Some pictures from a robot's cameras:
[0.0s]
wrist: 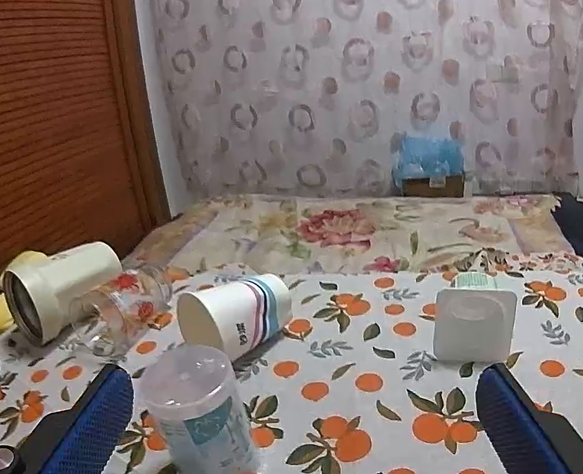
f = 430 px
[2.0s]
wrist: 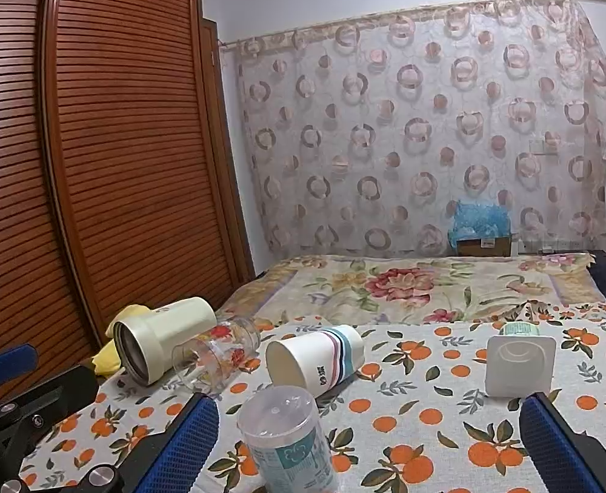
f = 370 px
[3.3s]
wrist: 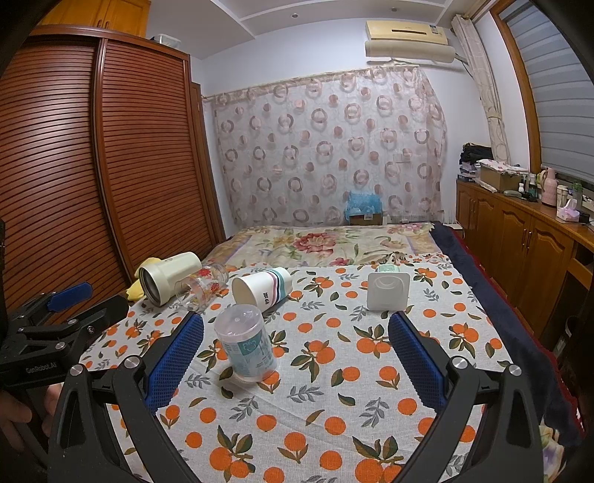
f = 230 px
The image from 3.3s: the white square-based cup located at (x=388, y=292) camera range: 1 foot
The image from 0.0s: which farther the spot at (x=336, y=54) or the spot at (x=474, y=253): the spot at (x=336, y=54)
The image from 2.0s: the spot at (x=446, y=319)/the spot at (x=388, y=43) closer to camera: the spot at (x=446, y=319)
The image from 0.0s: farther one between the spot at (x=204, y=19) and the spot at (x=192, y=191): the spot at (x=192, y=191)
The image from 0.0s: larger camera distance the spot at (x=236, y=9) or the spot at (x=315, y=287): the spot at (x=236, y=9)
